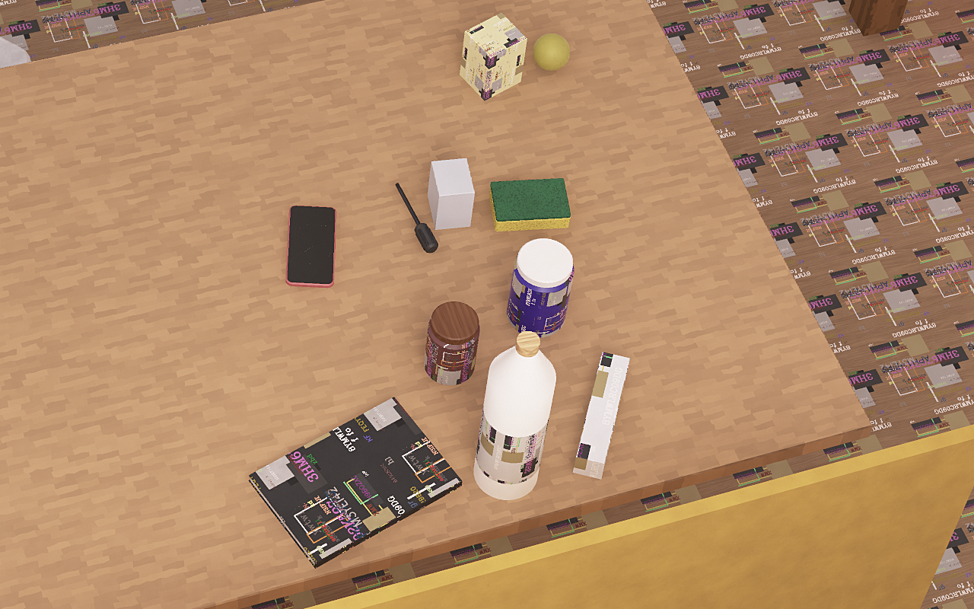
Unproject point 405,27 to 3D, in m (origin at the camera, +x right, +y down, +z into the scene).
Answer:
(-0.125, -0.427, 4.064)

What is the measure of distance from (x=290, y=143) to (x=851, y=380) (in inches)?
55.93

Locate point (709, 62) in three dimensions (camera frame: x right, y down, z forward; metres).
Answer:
(0.449, -0.487, 5.315)

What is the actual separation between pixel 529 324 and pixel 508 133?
379 mm

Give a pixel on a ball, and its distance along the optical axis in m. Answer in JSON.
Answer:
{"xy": [551, 52], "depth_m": 3.993}

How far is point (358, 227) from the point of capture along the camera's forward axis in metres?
3.825

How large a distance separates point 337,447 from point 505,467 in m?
0.240

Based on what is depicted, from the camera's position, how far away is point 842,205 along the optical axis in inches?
201.80

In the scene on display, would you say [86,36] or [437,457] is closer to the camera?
[437,457]

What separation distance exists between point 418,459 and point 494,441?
0.505 ft

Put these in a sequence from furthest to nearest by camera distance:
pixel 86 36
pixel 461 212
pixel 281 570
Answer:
pixel 86 36 > pixel 461 212 > pixel 281 570

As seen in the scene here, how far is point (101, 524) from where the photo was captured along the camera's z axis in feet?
11.461

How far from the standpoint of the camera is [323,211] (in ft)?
12.555

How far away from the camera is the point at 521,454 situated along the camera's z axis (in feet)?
11.429

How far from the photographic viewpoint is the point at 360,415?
3.616 meters

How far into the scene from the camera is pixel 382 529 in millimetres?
3522

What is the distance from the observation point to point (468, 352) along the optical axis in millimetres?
3617

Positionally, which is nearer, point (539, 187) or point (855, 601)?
point (855, 601)

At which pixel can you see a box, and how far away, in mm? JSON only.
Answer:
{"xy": [493, 56], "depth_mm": 3913}
